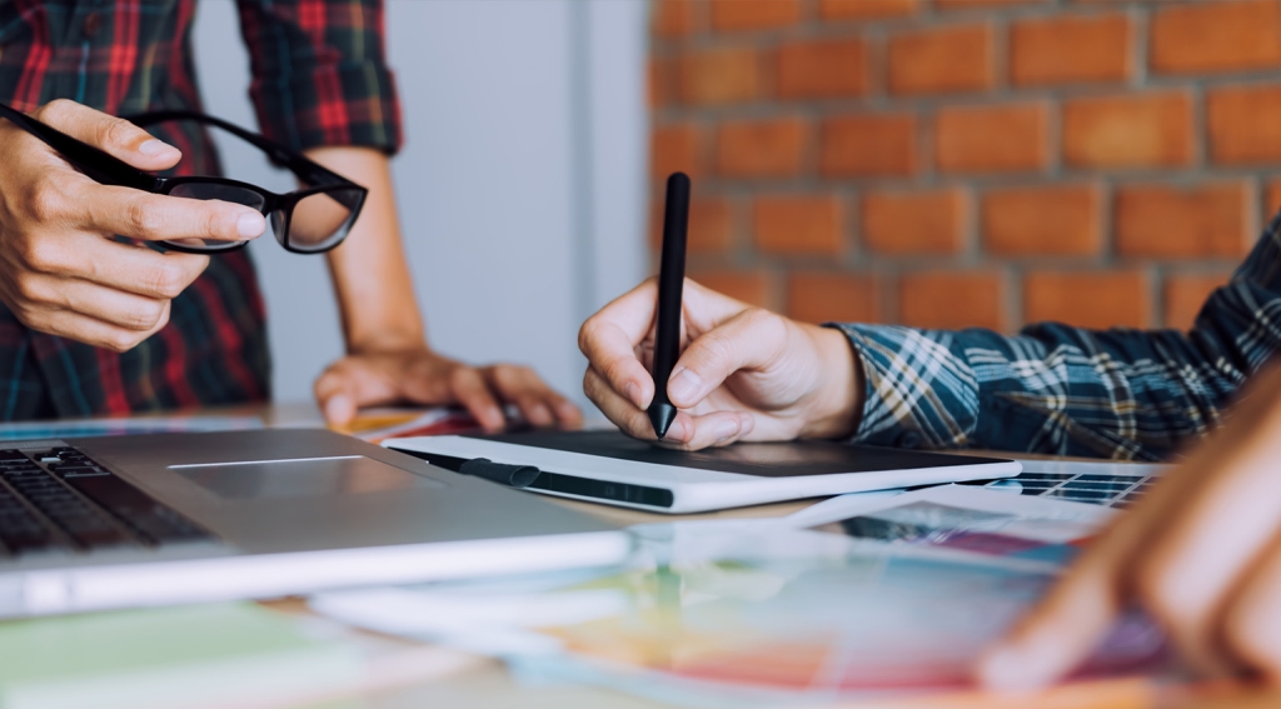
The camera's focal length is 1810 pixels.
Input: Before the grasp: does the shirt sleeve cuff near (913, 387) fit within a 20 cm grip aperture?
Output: yes
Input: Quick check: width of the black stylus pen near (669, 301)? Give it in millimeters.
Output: approximately 11 mm
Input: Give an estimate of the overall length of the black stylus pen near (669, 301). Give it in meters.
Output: approximately 0.144 m
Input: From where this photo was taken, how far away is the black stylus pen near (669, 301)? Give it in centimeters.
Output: approximately 97.4 cm
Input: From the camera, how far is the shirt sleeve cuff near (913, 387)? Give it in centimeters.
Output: approximately 103.9 cm
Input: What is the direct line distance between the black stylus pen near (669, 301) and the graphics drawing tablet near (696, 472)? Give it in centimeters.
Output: approximately 15.9 cm
